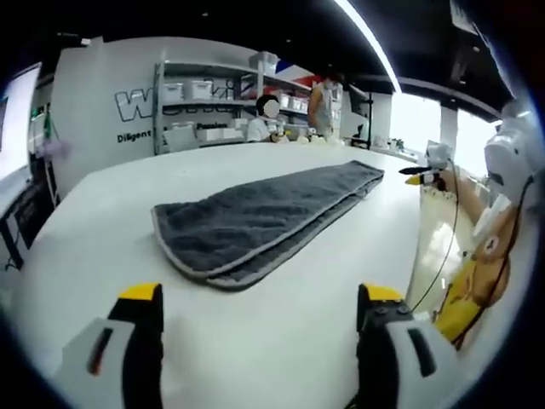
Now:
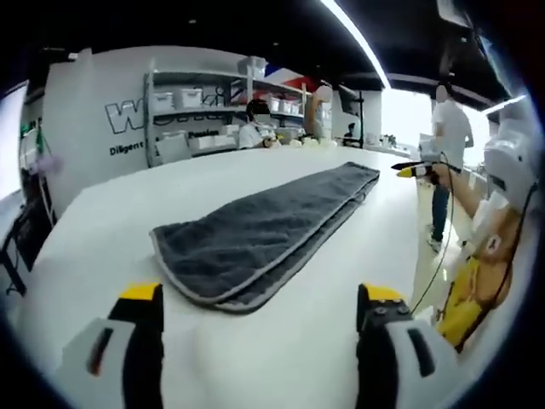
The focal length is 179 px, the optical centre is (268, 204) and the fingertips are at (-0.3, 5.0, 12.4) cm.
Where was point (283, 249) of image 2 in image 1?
[279, 232]
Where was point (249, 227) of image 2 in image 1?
[248, 212]
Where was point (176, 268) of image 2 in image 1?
[173, 244]
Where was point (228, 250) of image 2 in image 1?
[225, 230]
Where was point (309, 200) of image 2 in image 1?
[310, 191]
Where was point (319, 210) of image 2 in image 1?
[319, 201]
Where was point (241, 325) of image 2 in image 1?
[231, 302]
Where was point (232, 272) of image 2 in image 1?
[227, 249]
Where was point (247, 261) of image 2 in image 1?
[242, 240]
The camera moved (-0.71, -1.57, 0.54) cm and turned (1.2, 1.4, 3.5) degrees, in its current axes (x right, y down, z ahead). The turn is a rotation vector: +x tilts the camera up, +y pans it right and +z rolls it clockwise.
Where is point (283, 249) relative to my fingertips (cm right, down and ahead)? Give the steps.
In image 1: (279, 232)
Lens distortion: small
Corrected for the turn = (279, 232) rotated by (-1.2, -1.4, -3.5) degrees = (276, 235)
Parallax in y = 235 - 249 = -14 px
Pixels from centre = 235 - 204 = 31 px
Depth = (focal length · move down - pixels from centre · move ahead) / parallax = (179 · (-1.57) - 31 · 0.54) / (-14) = (-281.03 - 16.74) / (-14) = -297.77 / (-14) = 21.3 cm
Right of the camera = (x - centre x) · depth / focal length = (283 - 268) · 21.3 / 179 = 1.8 cm
Down from the camera = (y - centre y) · depth / focal length = (249 - 204) · 21.3 / 179 = 5.4 cm
From the fingertips = (right, down, depth) - fingertips = (1.8, 5.4, 21.3) - (-0.3, 5.0, 12.4) = (2.1, 0.4, 8.9) cm
If I closed now, would that point be between the fingertips? no
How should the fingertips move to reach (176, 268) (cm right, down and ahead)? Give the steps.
In image 1: (173, 244)
Lens distortion: too large to triangulate
Estimated depth ≈ 16.9 cm
Right of the camera ≈ -10.1 cm
Down from the camera ≈ 7.1 cm
From the fingertips = (right, down, depth) - fingertips = (-10.1, 7.1, 16.9) - (-0.3, 5.0, 12.4) = (-9.8, 2.1, 4.5) cm
If I closed now, would that point be between the fingertips? no
